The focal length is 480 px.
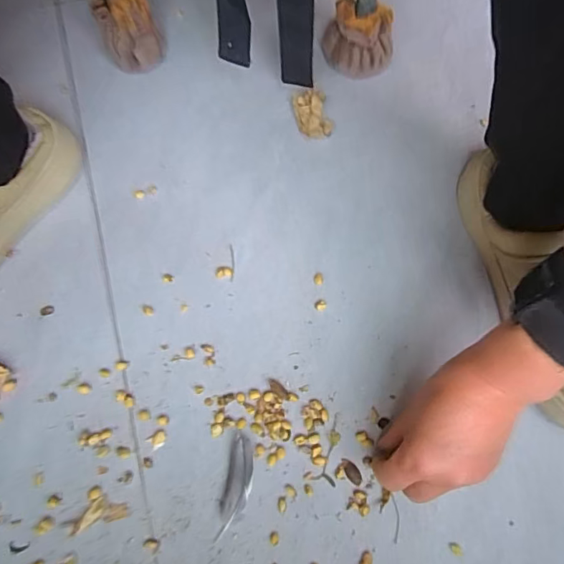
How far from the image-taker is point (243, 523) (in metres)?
0.356

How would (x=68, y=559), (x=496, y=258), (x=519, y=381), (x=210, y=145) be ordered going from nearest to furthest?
(x=519, y=381), (x=68, y=559), (x=496, y=258), (x=210, y=145)

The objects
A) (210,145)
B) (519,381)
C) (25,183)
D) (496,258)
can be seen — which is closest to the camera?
(519,381)

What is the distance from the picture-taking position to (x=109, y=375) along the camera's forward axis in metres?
0.413

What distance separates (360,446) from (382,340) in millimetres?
94

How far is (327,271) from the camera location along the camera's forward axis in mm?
443

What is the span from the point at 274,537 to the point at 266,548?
0.40 inches

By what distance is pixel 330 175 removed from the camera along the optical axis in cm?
48.8

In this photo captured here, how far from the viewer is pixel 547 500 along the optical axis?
35.2cm

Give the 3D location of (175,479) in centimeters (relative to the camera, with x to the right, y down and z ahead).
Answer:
(-8.5, 15.9, 37.5)

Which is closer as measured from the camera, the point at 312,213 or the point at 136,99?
the point at 312,213

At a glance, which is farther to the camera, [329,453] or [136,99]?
[136,99]

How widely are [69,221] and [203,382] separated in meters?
0.211

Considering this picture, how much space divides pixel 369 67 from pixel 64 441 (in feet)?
1.495

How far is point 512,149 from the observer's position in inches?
11.76

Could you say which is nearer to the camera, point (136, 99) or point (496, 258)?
point (496, 258)

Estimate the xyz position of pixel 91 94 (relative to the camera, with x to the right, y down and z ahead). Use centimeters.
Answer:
(-20.4, -19.9, 55.6)

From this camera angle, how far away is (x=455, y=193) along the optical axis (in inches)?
18.47

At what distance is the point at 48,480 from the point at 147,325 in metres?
0.146

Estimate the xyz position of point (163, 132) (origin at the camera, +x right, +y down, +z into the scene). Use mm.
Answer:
(-120, -150, 518)

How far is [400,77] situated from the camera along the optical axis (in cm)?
53.6

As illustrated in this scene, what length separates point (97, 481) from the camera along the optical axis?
37.6 cm

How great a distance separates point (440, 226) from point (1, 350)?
40.8 centimetres
